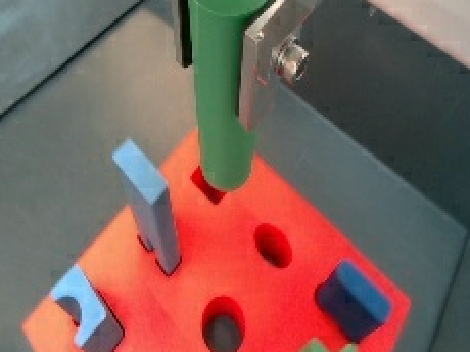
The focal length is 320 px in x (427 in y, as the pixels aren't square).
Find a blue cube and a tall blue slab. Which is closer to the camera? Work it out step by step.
Blue cube: pixel (358, 297), depth: about 21.9 cm
Tall blue slab: pixel (148, 203), depth: about 19.9 cm
Depths: 19.9 < 21.9
Answer: tall blue slab
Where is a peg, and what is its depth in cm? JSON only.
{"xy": [219, 105], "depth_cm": 14.8}
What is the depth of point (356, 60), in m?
0.354
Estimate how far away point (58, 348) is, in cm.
25.1
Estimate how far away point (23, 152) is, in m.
0.393
